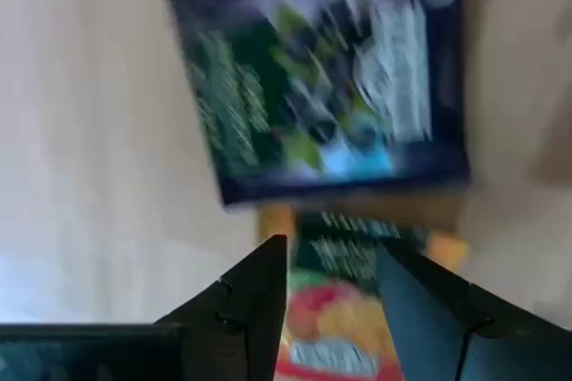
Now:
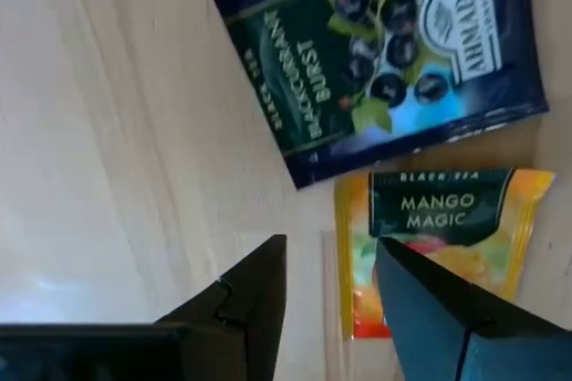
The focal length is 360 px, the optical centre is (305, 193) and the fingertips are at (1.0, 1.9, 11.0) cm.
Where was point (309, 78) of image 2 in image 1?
[250, 107]
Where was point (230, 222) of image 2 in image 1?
[159, 229]
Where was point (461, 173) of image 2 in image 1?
[381, 227]
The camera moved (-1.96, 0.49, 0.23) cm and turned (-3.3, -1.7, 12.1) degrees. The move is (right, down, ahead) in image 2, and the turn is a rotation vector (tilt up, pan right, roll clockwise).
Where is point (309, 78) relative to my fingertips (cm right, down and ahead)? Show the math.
Same point in image 1: (250, 107)
Lens distortion: small
With the camera's turn undone = (250, 107) rotated by (3.3, 1.7, -12.1) degrees = (241, 98)
Shift in x = 241 - 309 = -68 px
Pixels from centre = 241 - 305 = -64 px
Depth = (focal length × move right - pixels from centre × move ahead) / shift = (360 × (-1.96) - (-64) × 0.23) / (-68) = (-705.6 - (-14.72)) / (-68) = -690.88 / (-68) = 10.2 cm
Right of the camera = (x - centre x) × depth / focal length = (309 - 305) × 10.2 / 360 = 0.1 cm
Down from the camera = (y - centre y) × depth / focal length = (78 - 193) × 10.2 / 360 = -3.3 cm
Offset = (right, down, depth) - fingertips = (0.1, -3.3, 10.2) - (1.0, 1.9, 11.0) = (-0.9, -5.2, -0.8) cm
Between the fingers? no
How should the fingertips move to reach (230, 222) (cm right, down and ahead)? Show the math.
Same point in image 1: (159, 229)
Lens distortion: small
With the camera's turn undone = (159, 229) rotated by (3.3, 1.7, -12.1) degrees = (180, 236)
Shift in x = 180 - 230 = -50 px
Pixels from centre = 180 - 305 = -125 px
Depth = (focal length × move right - pixels from centre × move ahead) / shift = (360 × (-1.96) - (-125) × 0.23) / (-50) = (-705.6 - (-28.75)) / (-50) = -676.85 / (-50) = 13.5 cm
Right of the camera = (x - centre x) × depth / focal length = (230 - 305) × 13.5 / 360 = -2.8 cm
Down from the camera = (y - centre y) × depth / focal length = (222 - 193) × 13.5 / 360 = 1.1 cm
Offset = (right, down, depth) - fingertips = (-2.8, 1.1, 13.5) - (1.0, 1.9, 11.0) = (-3.8, -0.8, 2.5) cm
Between the fingers? no
